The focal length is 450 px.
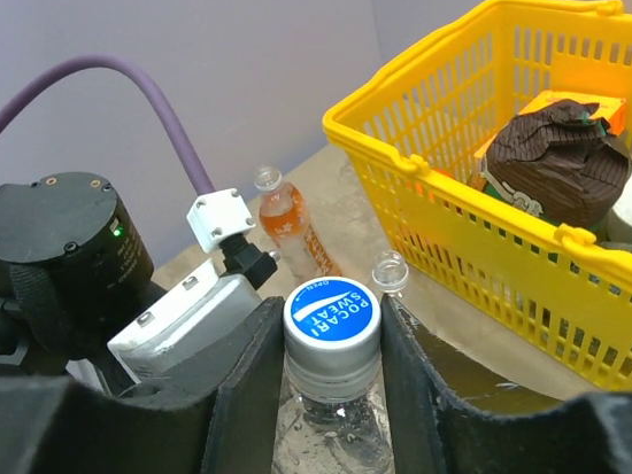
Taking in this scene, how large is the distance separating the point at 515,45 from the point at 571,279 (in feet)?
1.252

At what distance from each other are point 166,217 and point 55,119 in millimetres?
223

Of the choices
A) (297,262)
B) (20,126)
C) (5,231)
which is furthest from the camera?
(20,126)

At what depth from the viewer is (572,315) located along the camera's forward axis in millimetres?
379

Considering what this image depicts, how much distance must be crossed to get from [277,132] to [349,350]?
759 millimetres

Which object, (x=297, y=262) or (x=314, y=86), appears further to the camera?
(x=314, y=86)

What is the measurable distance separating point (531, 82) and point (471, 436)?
25.76 inches

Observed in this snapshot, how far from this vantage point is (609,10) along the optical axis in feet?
1.563

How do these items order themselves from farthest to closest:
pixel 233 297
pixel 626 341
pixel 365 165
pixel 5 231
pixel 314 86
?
pixel 314 86
pixel 365 165
pixel 626 341
pixel 5 231
pixel 233 297

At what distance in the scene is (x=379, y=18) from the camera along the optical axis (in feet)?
2.795

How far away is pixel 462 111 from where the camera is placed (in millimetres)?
611

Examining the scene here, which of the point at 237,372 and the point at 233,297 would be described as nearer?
the point at 237,372

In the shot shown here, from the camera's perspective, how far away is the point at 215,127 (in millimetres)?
768

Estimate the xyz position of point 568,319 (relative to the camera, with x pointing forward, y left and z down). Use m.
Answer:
(0.389, -0.225, 0.074)

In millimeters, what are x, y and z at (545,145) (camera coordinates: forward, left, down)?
(352, -182, -73)

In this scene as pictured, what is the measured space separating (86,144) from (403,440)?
27.23 inches

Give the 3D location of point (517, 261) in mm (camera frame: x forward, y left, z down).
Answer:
(387, -176, 21)

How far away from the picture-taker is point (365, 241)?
68.6cm

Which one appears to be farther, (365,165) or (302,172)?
(302,172)

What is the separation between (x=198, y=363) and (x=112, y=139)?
675mm

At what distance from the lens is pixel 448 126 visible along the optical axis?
1.991 feet

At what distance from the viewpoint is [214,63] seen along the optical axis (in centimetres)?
72.2

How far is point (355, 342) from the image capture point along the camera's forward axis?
123 mm
